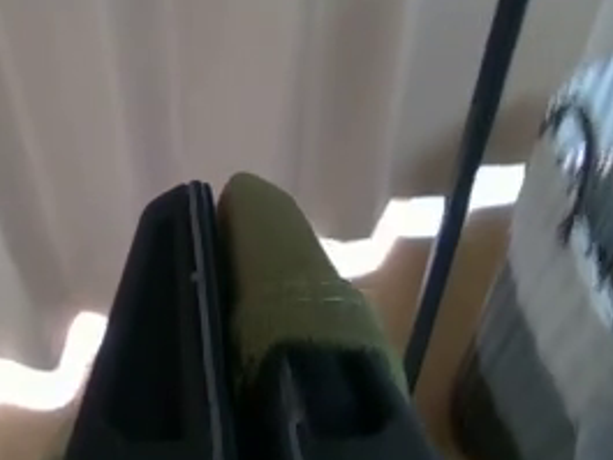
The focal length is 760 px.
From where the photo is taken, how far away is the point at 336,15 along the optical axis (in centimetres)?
93.7

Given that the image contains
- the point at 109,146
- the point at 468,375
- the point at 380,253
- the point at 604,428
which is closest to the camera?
the point at 604,428

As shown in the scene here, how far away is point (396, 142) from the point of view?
3.806 feet

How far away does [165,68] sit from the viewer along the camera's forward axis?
852 mm

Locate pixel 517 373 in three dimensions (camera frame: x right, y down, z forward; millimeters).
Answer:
(238, 168, 935)

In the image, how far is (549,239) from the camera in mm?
853

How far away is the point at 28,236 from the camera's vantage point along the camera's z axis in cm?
89.8

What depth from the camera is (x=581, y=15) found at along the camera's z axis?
3.841 feet

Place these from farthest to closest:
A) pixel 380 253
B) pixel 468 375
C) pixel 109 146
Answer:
pixel 380 253 → pixel 468 375 → pixel 109 146

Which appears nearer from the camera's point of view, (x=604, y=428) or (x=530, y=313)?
(x=604, y=428)

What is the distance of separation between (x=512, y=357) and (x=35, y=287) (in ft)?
1.97

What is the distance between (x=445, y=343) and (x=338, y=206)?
278 millimetres

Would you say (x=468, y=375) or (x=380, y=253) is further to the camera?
(x=380, y=253)

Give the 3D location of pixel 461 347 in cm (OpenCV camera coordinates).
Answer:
(23.6, 18.7, 125.4)

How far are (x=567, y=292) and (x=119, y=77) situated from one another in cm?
52.1

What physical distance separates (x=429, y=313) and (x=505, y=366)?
0.385 ft

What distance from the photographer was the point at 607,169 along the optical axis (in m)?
1.02

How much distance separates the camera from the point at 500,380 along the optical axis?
989 mm

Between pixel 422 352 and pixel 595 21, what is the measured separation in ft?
1.86

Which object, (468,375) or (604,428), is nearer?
(604,428)

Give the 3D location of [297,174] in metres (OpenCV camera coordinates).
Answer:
(-0.019, -0.079, 1.095)

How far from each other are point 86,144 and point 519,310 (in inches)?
21.00

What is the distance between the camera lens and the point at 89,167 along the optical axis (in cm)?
88.5
